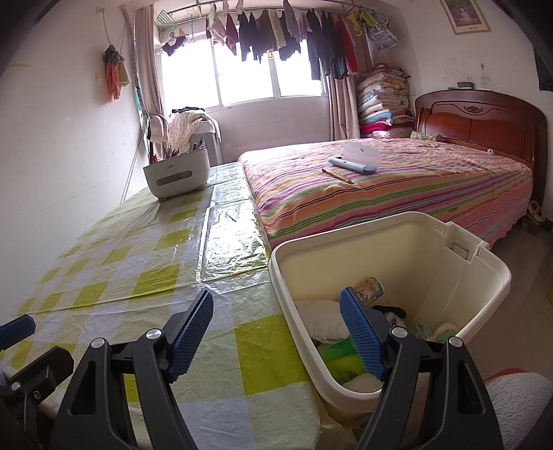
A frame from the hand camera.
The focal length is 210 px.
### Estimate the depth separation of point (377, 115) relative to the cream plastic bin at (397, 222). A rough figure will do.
Point (377, 115) is 190 cm farther back.

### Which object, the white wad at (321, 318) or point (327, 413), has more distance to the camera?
The white wad at (321, 318) is more distant.

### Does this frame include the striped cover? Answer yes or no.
Yes.

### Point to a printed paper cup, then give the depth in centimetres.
(372, 289), 24 cm

